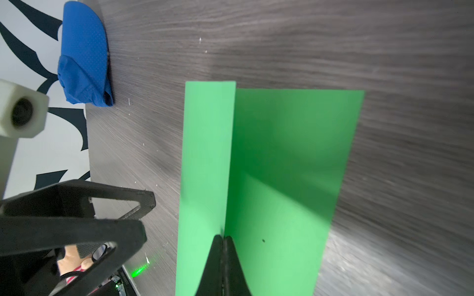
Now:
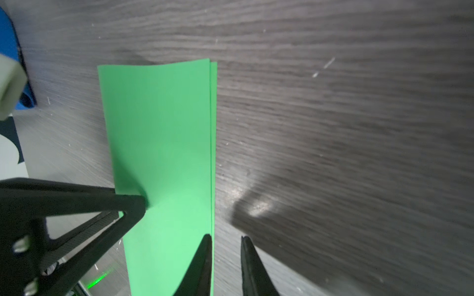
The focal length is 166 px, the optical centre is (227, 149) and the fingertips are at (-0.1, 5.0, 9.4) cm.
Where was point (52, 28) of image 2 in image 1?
[150, 39]
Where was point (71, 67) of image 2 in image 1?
[164, 75]
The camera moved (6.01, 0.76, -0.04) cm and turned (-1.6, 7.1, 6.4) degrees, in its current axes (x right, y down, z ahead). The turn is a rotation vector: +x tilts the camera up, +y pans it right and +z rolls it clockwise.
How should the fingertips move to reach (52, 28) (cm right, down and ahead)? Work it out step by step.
In image 1: (150, 39)
Lens distortion: small
Without the rotation = (150, 39) rotated by (1.6, -7.1, -6.4) degrees = (108, 35)
Shift in x = 108 − 52 = 56 px
Pixels from centre = 108 − 227 = -119 px
Depth = (focal length × move right − pixels from centre × move ahead) ÷ shift = (166 × 6.01 − (-119) × (-0.04)) ÷ 56 = (997.66 − 4.76) ÷ 56 = 992.9 ÷ 56 = 17.7 cm
Right of the camera ≈ -18.6 cm
Down from the camera ≈ -12.1 cm
From the fingertips = (right, down, depth) − fingertips = (-18.6, -12.1, 17.7) − (-0.1, 5.0, 9.4) = (-18.5, -17.1, 8.3) cm
Would the fingertips close on that exact spot? no
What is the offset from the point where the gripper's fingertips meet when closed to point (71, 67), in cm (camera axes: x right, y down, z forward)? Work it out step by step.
In image 1: (164, 75)
Lens distortion: small
Without the rotation = (164, 75) rotated by (1.6, -7.1, -6.4) degrees = (129, 74)
Shift in x = 129 − 71 = 58 px
Pixels from centre = 129 − 227 = -98 px
Depth = (focal length × move right − pixels from centre × move ahead) ÷ shift = (166 × 6.01 − (-98) × (-0.04)) ÷ 58 = (997.66 − 3.92) ÷ 58 = 993.74 ÷ 58 = 17.1 cm
Right of the camera ≈ -16.0 cm
Down from the camera ≈ -7.9 cm
From the fingertips = (right, down, depth) − fingertips = (-16.0, -7.9, 17.1) − (-0.1, 5.0, 9.4) = (-15.9, -12.9, 7.7) cm
Would the fingertips close on that exact spot? no
